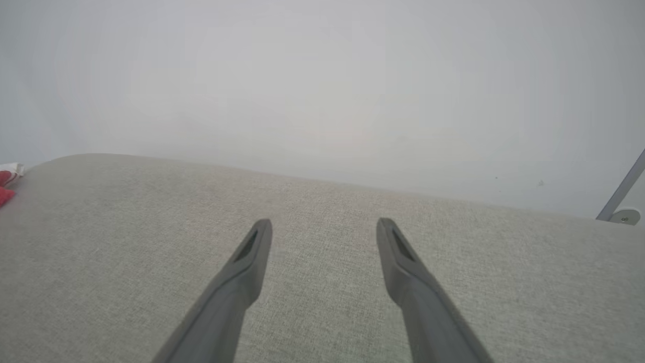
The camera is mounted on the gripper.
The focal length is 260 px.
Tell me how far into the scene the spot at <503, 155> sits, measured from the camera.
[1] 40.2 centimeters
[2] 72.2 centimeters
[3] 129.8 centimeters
1
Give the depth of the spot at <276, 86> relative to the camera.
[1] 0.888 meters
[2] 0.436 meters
2
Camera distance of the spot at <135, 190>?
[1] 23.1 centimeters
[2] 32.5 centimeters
2
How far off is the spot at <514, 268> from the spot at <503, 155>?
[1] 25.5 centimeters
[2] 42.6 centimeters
1
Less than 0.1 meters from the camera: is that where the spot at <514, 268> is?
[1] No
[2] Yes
1
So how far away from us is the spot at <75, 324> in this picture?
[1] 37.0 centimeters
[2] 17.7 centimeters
2
